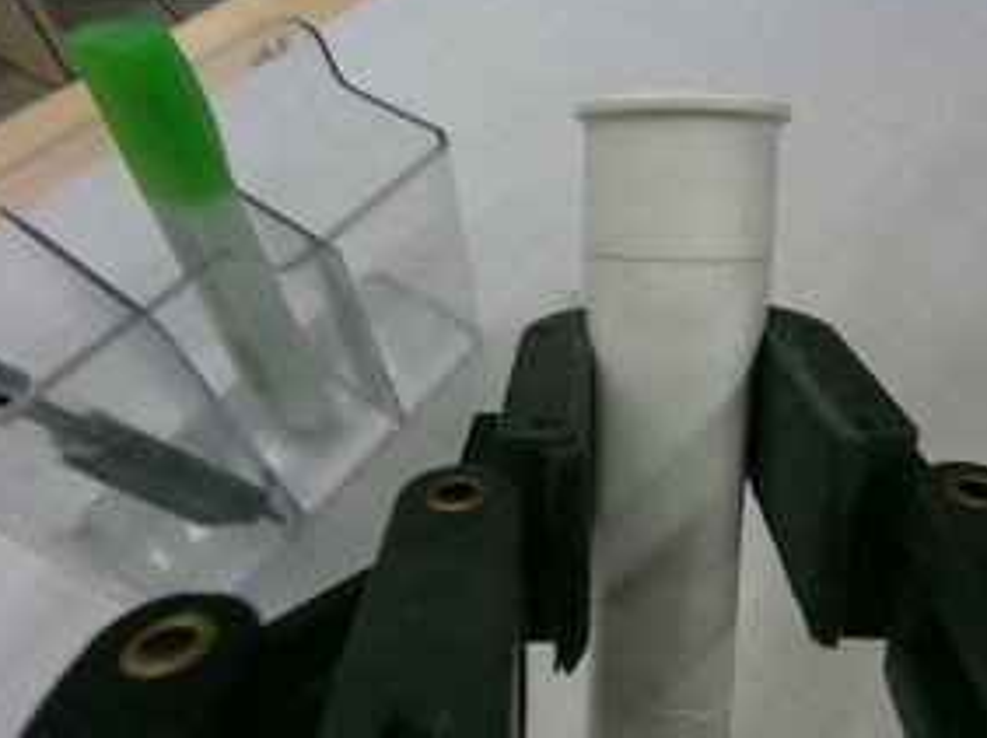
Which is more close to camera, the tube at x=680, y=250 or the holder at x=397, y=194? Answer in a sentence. Of the tube at x=680, y=250 and the holder at x=397, y=194, the one in front from the camera's view is the tube.
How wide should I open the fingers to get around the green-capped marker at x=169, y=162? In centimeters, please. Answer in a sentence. To fit around the green-capped marker at x=169, y=162, the fingers should spread 2 centimeters.
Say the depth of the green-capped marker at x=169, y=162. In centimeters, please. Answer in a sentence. The camera sees the green-capped marker at x=169, y=162 at a depth of 18 centimeters.
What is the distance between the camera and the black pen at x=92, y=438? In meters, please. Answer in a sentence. The distance from the camera to the black pen at x=92, y=438 is 0.15 meters.
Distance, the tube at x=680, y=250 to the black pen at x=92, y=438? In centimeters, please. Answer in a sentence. Taking depth into account, the tube at x=680, y=250 and the black pen at x=92, y=438 are 13 centimeters apart.
